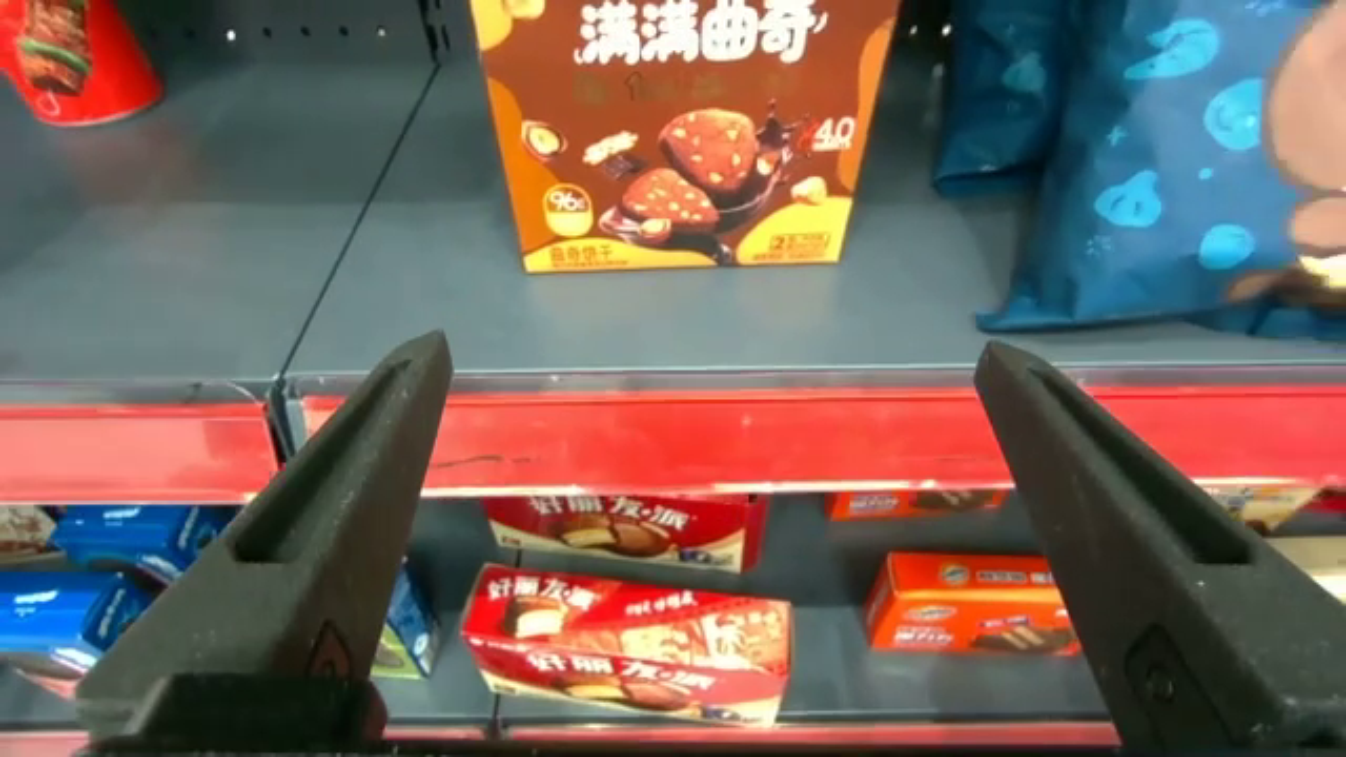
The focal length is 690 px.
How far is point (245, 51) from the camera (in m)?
0.45
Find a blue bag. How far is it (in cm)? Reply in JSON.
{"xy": [1193, 186], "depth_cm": 21.4}
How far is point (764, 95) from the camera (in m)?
0.23
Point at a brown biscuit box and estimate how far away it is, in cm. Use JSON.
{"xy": [684, 106], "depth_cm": 22.9}
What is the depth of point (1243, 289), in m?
0.22
